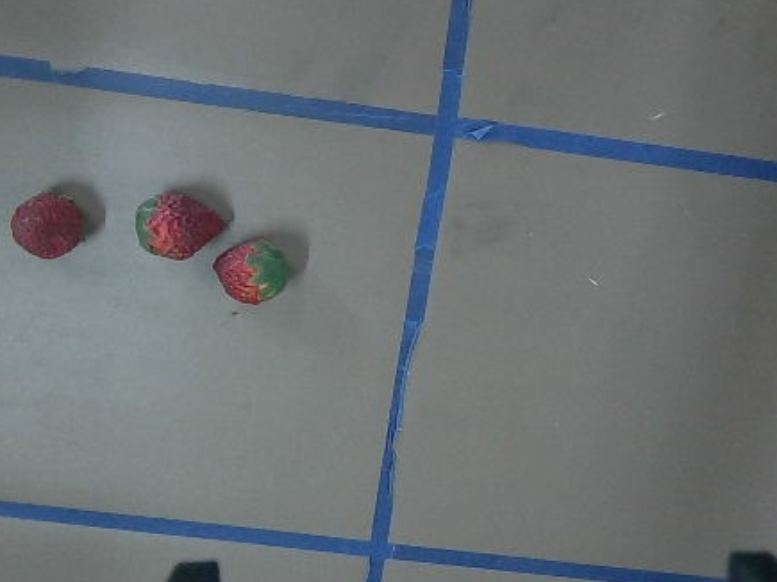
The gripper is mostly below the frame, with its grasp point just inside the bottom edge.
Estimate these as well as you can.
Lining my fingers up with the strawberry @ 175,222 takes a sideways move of 4.8 inches left.
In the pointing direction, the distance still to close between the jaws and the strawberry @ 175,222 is 9.1 inches.
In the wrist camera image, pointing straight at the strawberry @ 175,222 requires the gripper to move up.
